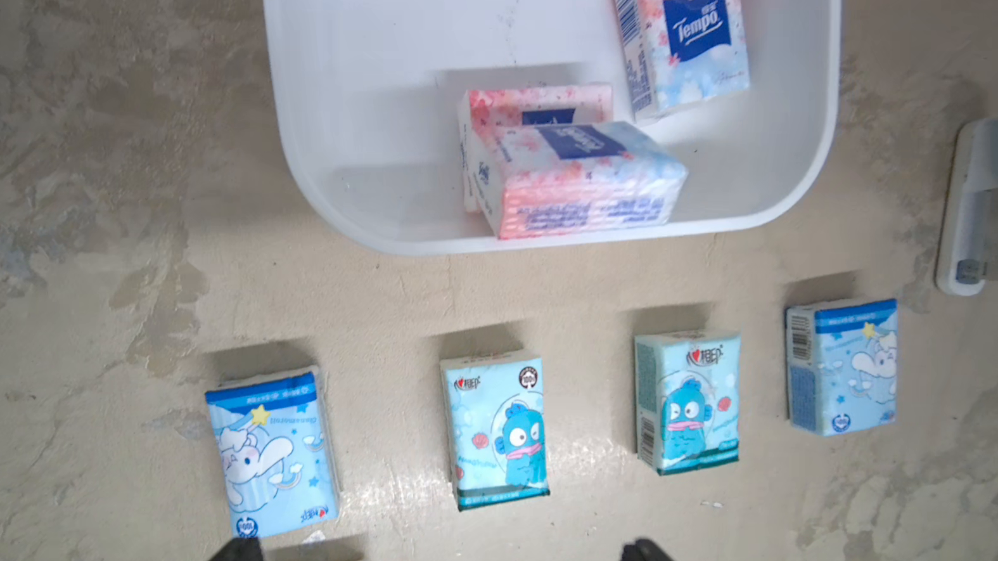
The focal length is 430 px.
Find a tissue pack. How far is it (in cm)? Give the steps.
Pixel: (686, 365)
Edge pixels: (687, 331), (690, 470)
Apparent size = √((690 − 687)² + (470 − 331)²) = 139 px
Actual size ≈ 7.3 cm
Depth = focal length × actual size / apparent size = 430 × 7.3 / 139 = 22.6 cm
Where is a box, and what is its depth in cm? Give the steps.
Pixel: (842, 336)
Edge pixels: (841, 301), (843, 432)
Apparent size = √((843 − 841)² + (432 − 301)²) = 131 px
Actual size ≈ 7.3 cm
Depth = focal length × actual size / apparent size = 430 × 7.3 / 131 = 24.0 cm
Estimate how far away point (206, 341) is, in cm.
22.1
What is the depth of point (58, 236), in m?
0.21
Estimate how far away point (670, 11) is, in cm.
20.9
